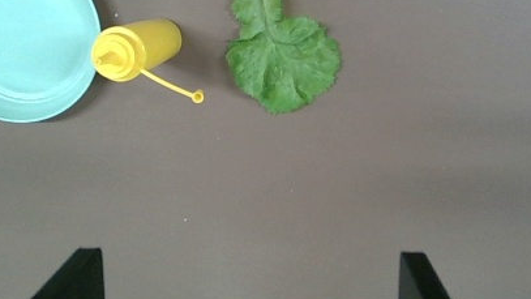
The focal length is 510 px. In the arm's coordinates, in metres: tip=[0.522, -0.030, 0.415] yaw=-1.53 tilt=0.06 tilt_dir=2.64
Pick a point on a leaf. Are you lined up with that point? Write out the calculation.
Leaf: at (283, 60)
Spot straight below the gripper: (286, 73)
Offset right in the image ≈ -0.002 m
Offset up in the image ≈ 0.014 m
Image right, in the arm's axes = (cos(yaw), sin(yaw)) = (cos(-1.53), sin(-1.53)) = (0.041, -0.999)
Image up, in the arm's axes = (-sin(yaw), cos(yaw)) = (0.999, 0.041)
Move = offset right * image right + offset up * image up = -0.002 * (0.041, -0.999) + 0.014 * (0.999, 0.041) = (0.014, 0.003) m
New position = tip + move = (0.522, -0.030) + (0.014, 0.003) = (0.536, -0.027) m
Length of the move = sqrt(0.014^2 + 0.003^2) = 0.014 m
Lined up (within 0.02 m)? 0.014 < 0.02, so yes
